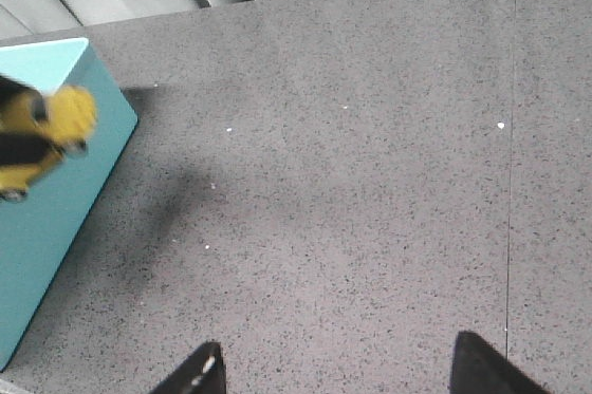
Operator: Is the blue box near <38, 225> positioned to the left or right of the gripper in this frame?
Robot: left
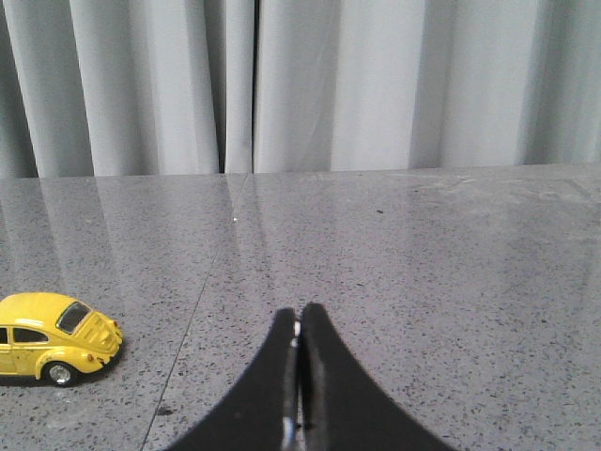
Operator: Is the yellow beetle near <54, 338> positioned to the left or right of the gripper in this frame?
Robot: left
